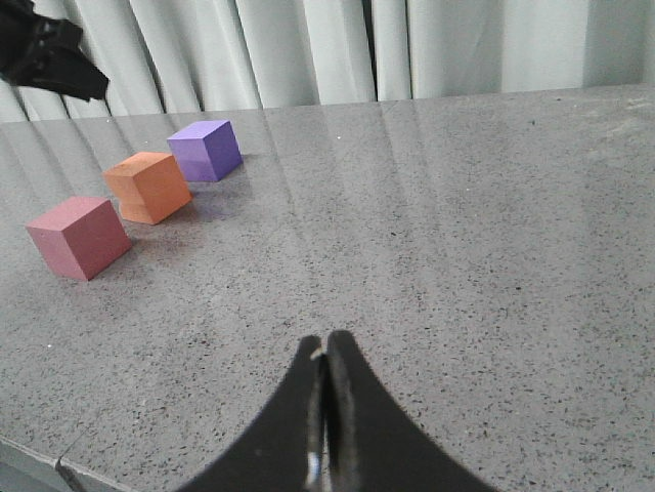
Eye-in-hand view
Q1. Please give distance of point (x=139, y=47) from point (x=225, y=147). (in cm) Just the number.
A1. 44

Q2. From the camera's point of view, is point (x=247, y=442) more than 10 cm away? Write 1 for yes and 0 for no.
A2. 0

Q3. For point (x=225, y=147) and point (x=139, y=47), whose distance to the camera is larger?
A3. point (x=139, y=47)

